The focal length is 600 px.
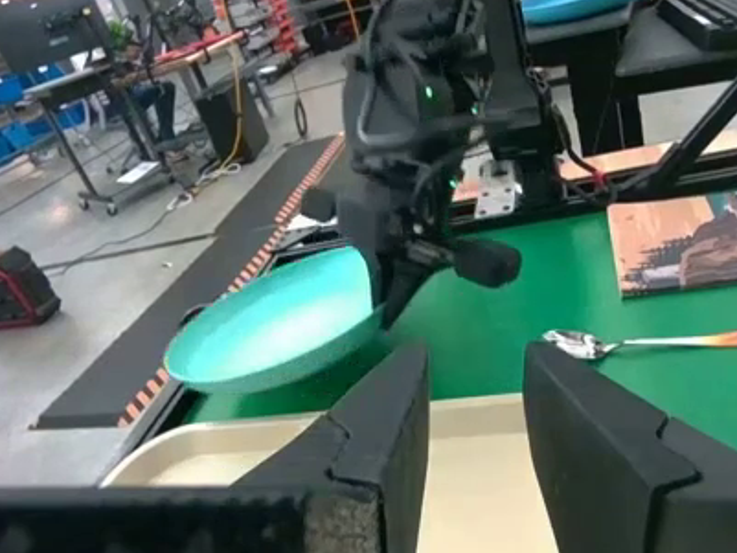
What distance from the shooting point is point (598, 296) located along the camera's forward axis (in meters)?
0.68

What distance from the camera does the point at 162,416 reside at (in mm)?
685

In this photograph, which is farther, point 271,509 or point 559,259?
point 559,259

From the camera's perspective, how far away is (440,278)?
0.80m

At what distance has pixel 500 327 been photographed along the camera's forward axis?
668 millimetres

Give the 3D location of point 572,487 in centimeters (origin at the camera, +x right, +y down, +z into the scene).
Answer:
(2.8, 2.9, 8.0)

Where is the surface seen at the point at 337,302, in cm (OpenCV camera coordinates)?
(-3.7, 3.2, 75.1)

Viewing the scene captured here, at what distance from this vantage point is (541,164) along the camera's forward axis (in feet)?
2.67

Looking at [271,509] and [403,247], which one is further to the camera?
[403,247]

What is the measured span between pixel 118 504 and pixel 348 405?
0.04 meters

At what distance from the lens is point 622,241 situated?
0.74m

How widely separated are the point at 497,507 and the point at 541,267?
0.37m

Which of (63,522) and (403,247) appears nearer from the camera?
(63,522)

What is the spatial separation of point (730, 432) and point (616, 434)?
1.616 feet

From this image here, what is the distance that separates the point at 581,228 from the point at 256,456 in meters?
0.53

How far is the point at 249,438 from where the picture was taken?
0.60m

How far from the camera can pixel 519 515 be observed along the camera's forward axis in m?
0.47

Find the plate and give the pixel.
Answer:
(282, 322)
